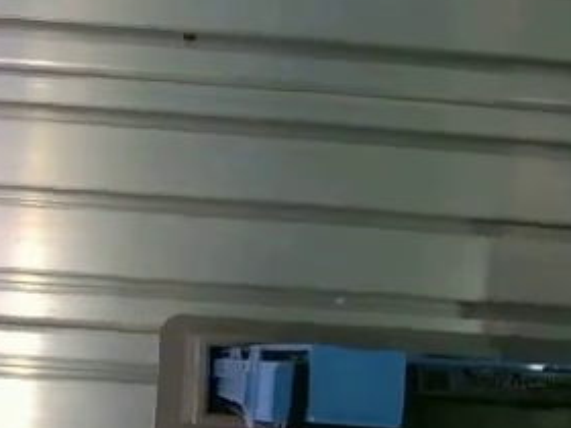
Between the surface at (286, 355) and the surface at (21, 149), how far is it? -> 19.7 cm.
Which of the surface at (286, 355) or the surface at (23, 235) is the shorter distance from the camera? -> The surface at (286, 355).
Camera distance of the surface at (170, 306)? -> 37.3 cm.
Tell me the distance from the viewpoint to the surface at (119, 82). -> 38.7 cm.
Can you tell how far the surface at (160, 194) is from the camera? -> 38.2 cm.
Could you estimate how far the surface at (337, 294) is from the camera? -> 38.9 cm.
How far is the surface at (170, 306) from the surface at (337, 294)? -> 7.9 cm.
